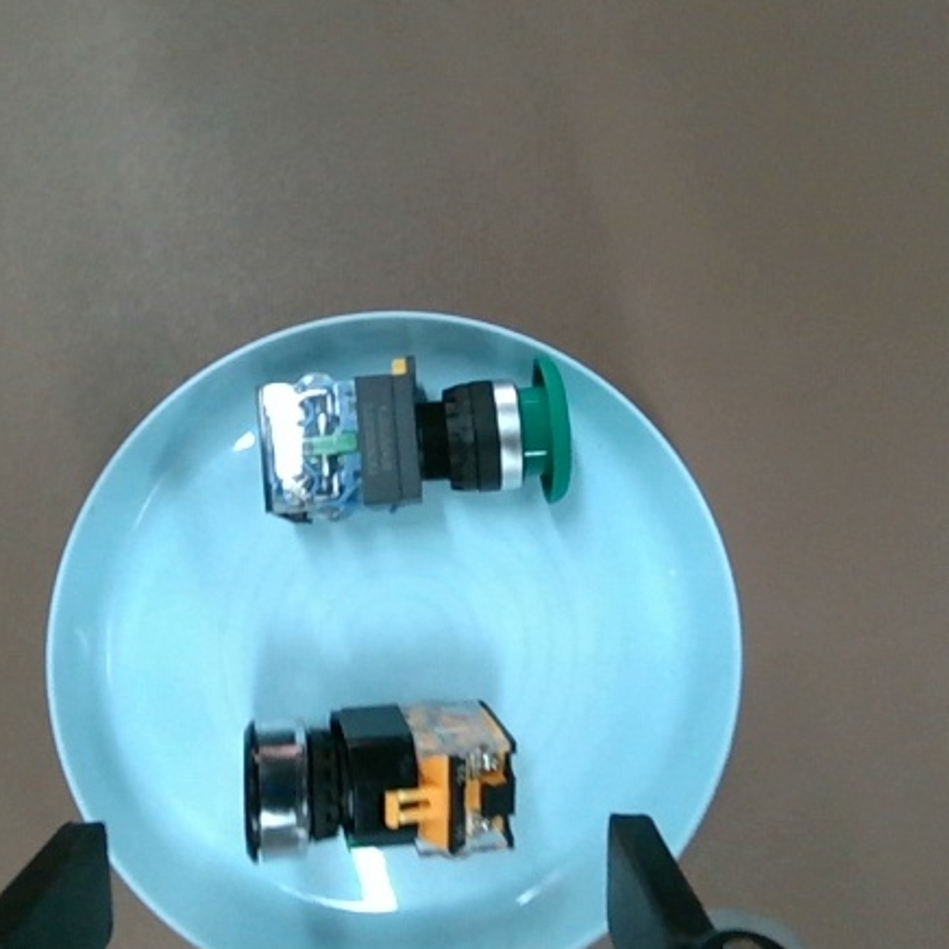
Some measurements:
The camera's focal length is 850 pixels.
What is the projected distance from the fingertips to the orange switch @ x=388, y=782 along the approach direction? 1.6 inches
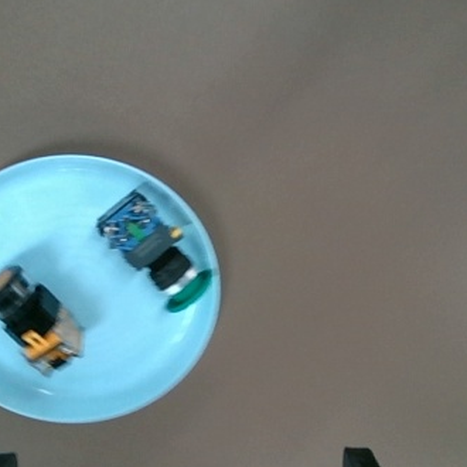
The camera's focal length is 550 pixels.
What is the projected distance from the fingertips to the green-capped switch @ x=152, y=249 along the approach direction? 7.2 inches
